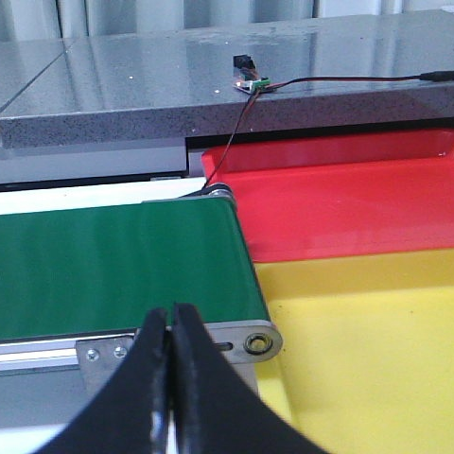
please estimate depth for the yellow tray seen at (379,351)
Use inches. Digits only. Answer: 12.6
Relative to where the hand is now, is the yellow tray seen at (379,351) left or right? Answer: right
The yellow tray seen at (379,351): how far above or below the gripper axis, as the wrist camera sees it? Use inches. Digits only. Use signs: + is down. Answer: 5.0
